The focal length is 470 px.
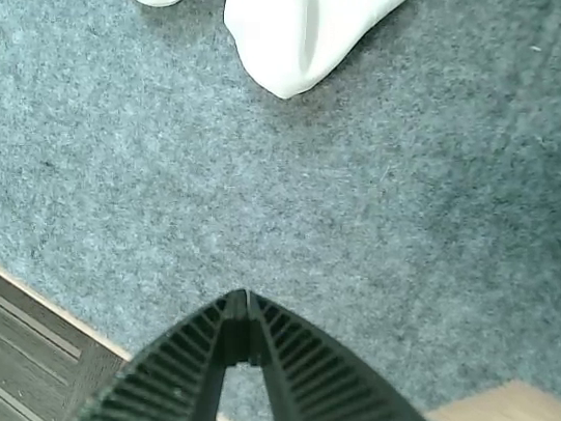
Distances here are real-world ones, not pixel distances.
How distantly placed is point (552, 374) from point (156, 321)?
19.4 centimetres

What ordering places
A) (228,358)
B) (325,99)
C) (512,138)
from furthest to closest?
(325,99) → (512,138) → (228,358)

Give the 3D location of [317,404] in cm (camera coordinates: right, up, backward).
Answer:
(0.7, -3.6, -8.6)

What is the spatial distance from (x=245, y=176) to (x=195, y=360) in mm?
147

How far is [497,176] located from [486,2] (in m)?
0.072

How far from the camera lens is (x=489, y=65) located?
0.198m

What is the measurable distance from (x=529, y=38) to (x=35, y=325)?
130.2 centimetres

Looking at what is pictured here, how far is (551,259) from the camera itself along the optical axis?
0.193 m

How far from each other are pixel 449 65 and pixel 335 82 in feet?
0.164

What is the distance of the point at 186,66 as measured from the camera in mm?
248

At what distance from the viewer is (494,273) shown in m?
0.201

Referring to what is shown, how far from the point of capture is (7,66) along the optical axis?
11.45 inches

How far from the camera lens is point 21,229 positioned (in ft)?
0.962

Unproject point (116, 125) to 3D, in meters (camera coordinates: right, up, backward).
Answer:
(-0.092, 0.048, -0.264)

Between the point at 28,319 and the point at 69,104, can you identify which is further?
the point at 28,319

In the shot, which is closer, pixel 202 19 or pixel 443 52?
pixel 443 52

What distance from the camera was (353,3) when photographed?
0.200m

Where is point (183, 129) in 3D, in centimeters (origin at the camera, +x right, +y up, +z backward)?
(-5.2, 4.3, -25.0)

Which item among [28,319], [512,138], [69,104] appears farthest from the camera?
[28,319]

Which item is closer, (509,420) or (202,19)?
(509,420)

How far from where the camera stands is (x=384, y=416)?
0.269 feet

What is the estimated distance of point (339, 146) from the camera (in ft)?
0.727

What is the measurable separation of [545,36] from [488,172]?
57 millimetres
